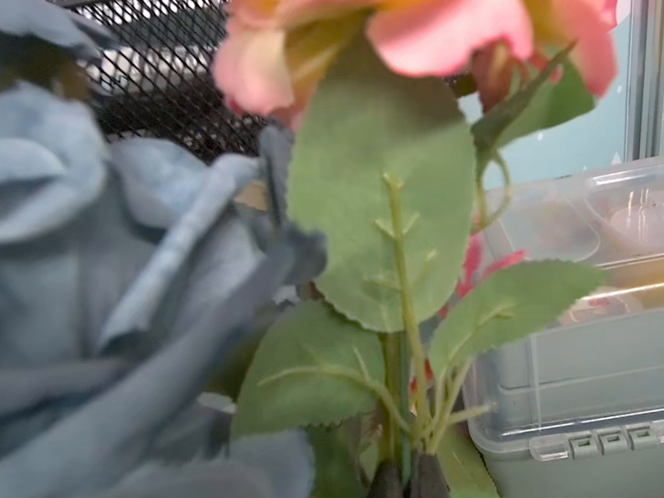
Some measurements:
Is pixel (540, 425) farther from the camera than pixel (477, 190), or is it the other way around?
Pixel (540, 425)
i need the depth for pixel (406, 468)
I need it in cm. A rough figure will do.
Approximately 8 cm
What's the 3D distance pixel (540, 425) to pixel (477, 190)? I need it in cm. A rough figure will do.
Approximately 27 cm
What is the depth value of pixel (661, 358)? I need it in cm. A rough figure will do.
Approximately 25 cm
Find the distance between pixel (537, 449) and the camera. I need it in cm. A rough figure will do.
Approximately 28 cm
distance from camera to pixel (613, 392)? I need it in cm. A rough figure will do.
Approximately 27 cm
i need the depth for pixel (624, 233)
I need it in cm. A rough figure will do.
Approximately 29 cm
